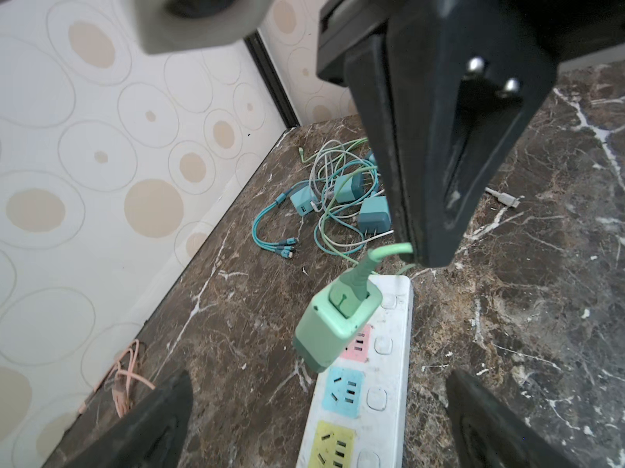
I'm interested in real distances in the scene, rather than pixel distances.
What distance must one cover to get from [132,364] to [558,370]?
514 mm

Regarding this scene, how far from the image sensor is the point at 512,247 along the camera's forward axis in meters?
0.27

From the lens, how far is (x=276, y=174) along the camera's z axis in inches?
23.34

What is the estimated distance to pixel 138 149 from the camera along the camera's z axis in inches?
18.99

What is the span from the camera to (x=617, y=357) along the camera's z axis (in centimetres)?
19.1

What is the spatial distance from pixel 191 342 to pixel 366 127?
39.6 centimetres

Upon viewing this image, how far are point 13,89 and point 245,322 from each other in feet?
1.38

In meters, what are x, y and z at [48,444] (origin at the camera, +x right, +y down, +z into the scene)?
(-0.388, 0.290, 0.398)

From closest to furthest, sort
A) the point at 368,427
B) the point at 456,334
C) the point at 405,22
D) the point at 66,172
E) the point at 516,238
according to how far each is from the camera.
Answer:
the point at 405,22 → the point at 368,427 → the point at 456,334 → the point at 516,238 → the point at 66,172

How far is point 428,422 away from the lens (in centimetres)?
21.7

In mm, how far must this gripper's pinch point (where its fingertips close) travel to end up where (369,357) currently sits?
163

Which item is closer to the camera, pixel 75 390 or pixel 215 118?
pixel 75 390

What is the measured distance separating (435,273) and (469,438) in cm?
23.2

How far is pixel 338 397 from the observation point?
0.23 metres

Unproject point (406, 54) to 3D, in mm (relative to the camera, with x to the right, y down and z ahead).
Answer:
(28, -49, 76)

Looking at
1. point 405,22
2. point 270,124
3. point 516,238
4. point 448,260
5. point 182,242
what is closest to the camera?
point 405,22

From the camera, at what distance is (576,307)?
22.0cm

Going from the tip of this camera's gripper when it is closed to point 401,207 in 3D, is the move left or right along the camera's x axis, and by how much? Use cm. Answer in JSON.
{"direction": "right", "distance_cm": 3.0}

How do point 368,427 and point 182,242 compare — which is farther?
point 182,242

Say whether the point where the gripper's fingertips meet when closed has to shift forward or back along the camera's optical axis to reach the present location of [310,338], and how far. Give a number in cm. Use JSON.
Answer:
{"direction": "forward", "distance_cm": 3.8}

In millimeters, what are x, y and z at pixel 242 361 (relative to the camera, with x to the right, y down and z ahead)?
(-87, 150, 332)

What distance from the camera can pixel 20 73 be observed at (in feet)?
1.19

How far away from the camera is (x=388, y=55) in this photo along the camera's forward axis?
82 mm

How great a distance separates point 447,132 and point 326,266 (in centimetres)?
29.7

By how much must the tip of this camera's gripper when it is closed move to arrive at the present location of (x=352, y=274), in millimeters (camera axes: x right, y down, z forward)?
(15, -34, 20)

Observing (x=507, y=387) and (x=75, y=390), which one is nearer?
(x=507, y=387)

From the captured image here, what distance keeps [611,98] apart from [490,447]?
0.49 metres
